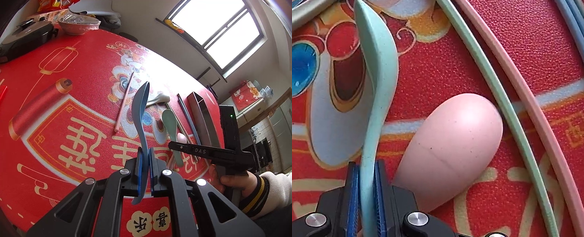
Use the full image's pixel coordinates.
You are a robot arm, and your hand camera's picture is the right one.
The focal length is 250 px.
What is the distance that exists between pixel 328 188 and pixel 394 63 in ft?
0.253

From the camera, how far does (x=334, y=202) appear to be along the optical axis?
0.086 meters

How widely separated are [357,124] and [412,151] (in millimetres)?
40

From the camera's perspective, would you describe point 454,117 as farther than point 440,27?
No

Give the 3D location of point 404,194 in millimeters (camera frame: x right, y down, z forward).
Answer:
(-12, 30, 96)

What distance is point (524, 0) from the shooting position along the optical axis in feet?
0.468

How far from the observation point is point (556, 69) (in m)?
0.133

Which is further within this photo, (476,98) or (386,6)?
(386,6)

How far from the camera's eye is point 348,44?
0.473ft

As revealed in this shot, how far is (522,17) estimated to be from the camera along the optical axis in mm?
140

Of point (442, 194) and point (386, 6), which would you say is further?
point (386, 6)

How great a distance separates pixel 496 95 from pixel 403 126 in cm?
5.1

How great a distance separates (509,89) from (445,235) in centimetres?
8.4

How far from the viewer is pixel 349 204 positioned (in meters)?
0.084

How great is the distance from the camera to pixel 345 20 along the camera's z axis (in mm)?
148

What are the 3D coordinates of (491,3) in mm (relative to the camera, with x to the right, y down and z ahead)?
(37, -68, 144)

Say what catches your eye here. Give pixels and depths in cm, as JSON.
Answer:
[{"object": "pink spoon", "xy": [446, 141], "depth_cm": 11.1}, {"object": "green spoon", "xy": [378, 68], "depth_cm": 10.5}]

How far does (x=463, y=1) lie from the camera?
13.8 cm
